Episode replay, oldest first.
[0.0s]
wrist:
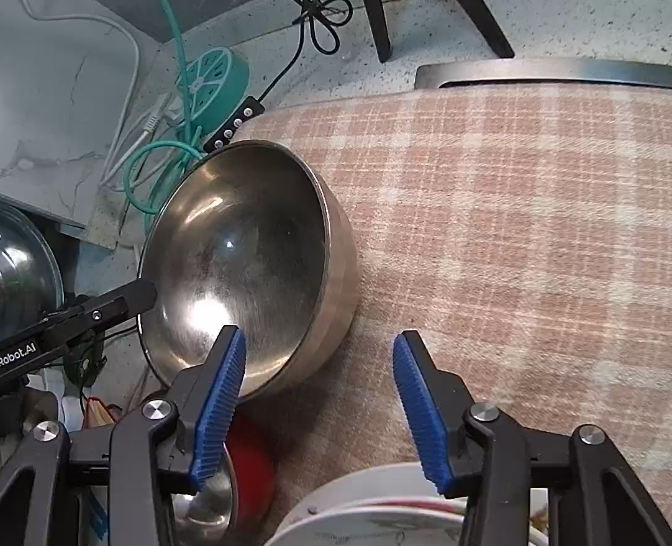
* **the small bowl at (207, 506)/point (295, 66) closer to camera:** the small bowl at (207, 506)
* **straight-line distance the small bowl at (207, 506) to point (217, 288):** 159 mm
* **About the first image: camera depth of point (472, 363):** 181 mm
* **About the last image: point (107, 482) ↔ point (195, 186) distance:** 193 mm
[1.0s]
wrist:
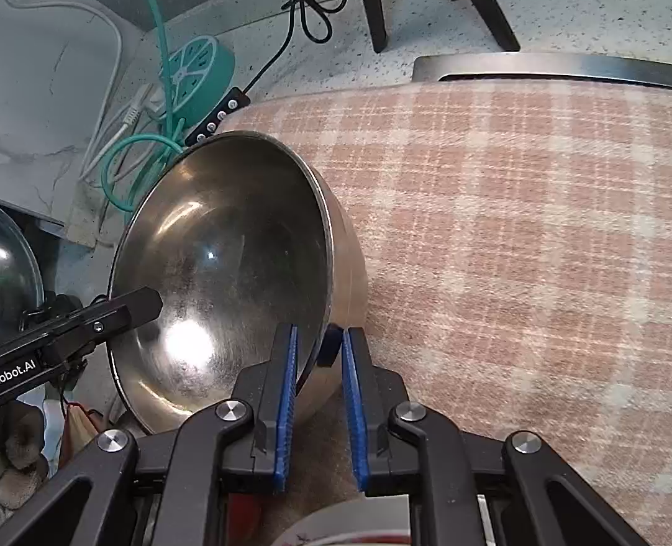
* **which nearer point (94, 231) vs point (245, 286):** point (245, 286)
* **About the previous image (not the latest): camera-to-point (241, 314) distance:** 221 mm
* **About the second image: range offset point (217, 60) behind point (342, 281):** 213 mm
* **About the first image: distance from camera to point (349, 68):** 313 mm
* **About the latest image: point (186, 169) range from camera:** 182 mm
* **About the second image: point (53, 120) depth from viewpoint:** 348 mm
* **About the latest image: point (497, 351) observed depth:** 163 mm
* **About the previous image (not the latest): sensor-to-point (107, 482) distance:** 63 mm
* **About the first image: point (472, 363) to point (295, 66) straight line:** 328 mm
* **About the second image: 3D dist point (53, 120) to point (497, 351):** 509 mm
